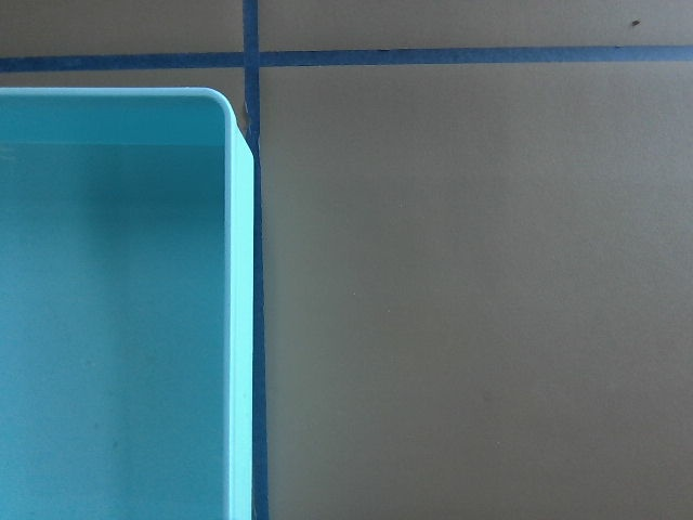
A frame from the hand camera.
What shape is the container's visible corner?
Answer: The corner of its rim is rounded.
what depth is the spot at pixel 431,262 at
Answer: 35.0 cm
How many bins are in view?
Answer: Just one.
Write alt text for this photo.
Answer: An empty turquoise plastic bin, partly in view, sits on a brownish-grey surface marked with crossing strips of blue tape.
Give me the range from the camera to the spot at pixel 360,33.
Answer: 34.1 cm
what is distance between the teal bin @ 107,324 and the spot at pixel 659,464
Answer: 40.5 cm
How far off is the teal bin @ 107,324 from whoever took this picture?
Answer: 34.9 cm
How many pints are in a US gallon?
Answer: Eight pints.
